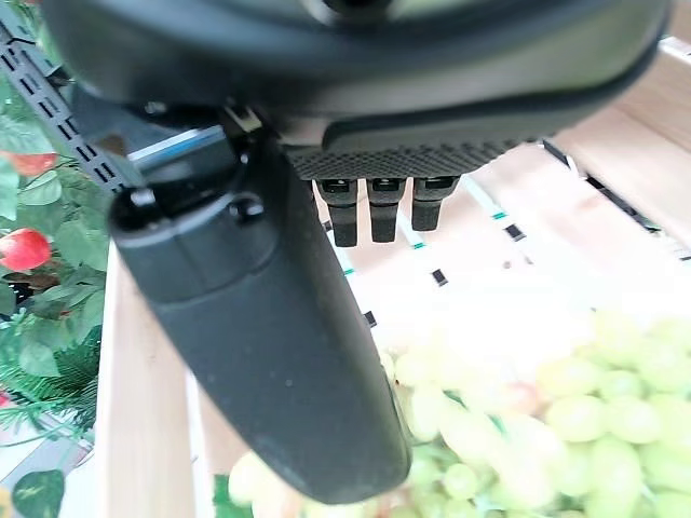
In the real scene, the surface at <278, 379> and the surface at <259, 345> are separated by 1 cm, point to point.
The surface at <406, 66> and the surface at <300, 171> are 4 cm apart.
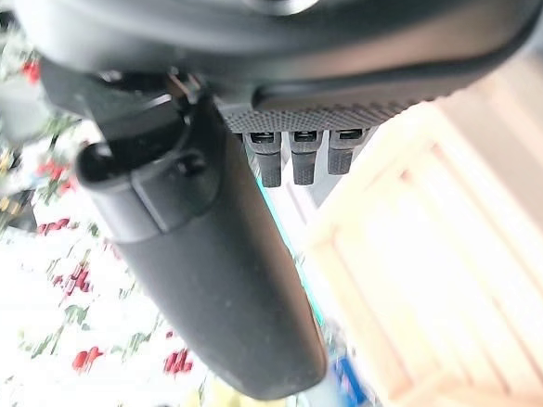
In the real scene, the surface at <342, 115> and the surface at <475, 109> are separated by 24 cm, point to point.
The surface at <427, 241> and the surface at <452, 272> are 5 cm apart.
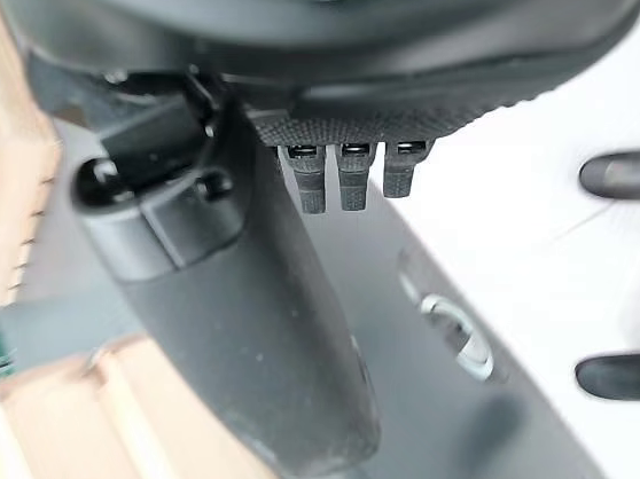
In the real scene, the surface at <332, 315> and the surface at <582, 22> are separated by 7 cm, point to point.
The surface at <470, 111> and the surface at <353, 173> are 9 cm apart.
